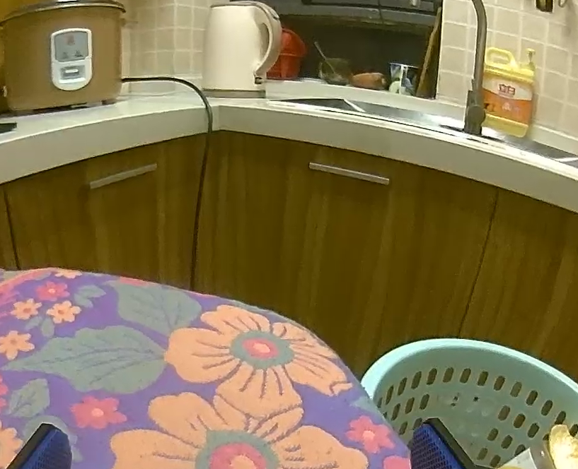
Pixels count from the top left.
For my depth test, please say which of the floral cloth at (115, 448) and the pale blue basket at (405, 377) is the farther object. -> The pale blue basket
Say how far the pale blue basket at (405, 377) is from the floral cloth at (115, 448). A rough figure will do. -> 11 in
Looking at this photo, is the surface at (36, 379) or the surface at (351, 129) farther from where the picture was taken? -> The surface at (351, 129)
